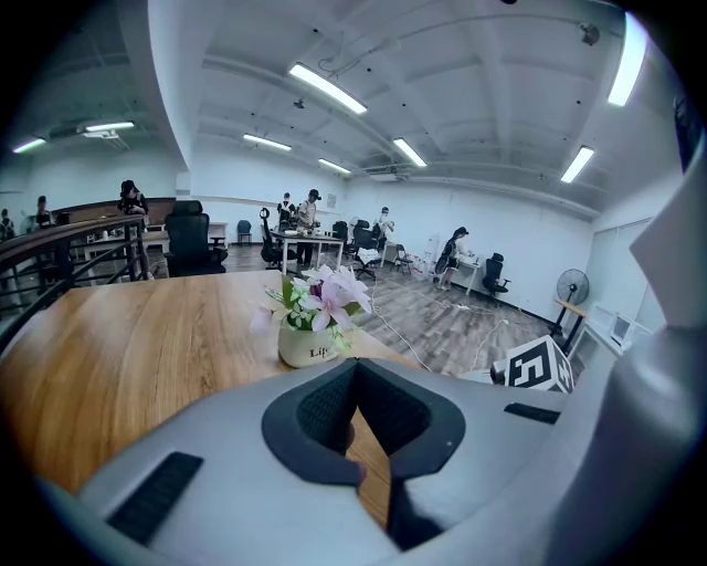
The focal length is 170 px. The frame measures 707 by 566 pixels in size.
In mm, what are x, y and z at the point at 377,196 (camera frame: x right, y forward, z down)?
(858, 5690, -3044)

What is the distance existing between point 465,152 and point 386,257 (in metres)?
3.864

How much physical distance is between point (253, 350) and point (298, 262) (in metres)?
3.786

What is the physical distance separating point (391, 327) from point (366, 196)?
557.1 cm

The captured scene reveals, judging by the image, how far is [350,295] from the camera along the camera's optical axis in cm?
24.2

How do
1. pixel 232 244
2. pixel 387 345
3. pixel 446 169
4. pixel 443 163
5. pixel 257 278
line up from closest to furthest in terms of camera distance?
pixel 257 278
pixel 387 345
pixel 443 163
pixel 446 169
pixel 232 244

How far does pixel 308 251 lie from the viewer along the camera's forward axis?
3.704m

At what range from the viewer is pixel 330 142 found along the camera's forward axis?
13.710 feet

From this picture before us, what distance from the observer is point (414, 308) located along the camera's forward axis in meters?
2.521

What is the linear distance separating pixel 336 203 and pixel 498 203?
5.753 m

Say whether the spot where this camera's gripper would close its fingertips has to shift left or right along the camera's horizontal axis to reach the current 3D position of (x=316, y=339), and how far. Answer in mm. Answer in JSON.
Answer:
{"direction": "left", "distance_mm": 72}

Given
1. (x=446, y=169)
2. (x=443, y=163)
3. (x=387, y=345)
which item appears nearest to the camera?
(x=387, y=345)

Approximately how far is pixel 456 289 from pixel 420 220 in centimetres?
231.5

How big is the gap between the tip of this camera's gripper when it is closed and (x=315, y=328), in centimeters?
12.0

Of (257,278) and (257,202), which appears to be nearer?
(257,278)

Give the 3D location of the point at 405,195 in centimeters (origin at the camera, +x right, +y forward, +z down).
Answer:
(171.2, 500.2, -277.0)

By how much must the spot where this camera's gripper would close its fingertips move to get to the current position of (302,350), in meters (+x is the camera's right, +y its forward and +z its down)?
(-0.097, 0.158, 0.070)

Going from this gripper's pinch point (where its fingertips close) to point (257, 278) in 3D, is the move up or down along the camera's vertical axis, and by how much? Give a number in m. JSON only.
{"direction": "up", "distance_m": 0.060}

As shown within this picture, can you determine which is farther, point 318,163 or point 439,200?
point 318,163

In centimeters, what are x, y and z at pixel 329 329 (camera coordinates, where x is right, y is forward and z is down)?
(-4.2, 28.4, 8.9)

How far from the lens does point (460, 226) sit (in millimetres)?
4067

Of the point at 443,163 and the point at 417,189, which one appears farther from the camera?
the point at 417,189

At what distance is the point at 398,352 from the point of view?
1479 mm

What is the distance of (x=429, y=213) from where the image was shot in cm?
459.5

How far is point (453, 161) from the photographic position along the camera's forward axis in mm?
3288

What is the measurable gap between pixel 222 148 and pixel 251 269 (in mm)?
3960

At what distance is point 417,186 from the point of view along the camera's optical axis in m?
4.731
